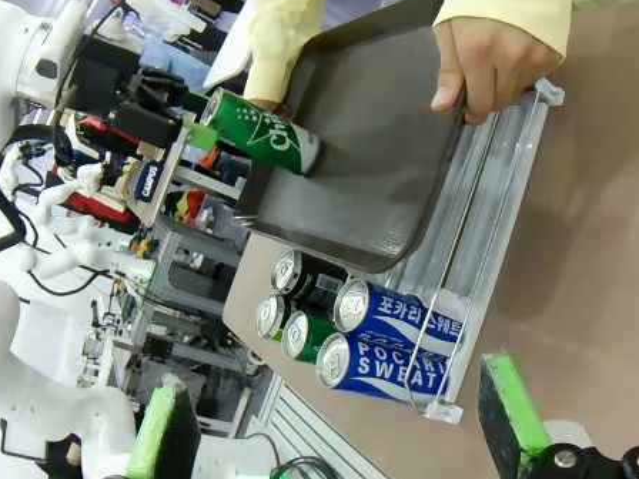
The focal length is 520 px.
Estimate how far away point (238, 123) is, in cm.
52.0
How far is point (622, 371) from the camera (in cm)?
38.8
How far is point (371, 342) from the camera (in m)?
0.47
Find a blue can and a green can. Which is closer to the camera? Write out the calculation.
Blue can: at (374, 312), depth ~ 45.8 cm
Green can: at (307, 331), depth ~ 52.5 cm
Depths: 45.8 < 52.5
Closer to the camera: blue can
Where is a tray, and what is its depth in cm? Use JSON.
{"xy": [361, 91], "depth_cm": 58.6}
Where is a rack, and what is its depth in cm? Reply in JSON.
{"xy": [452, 271], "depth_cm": 58.0}
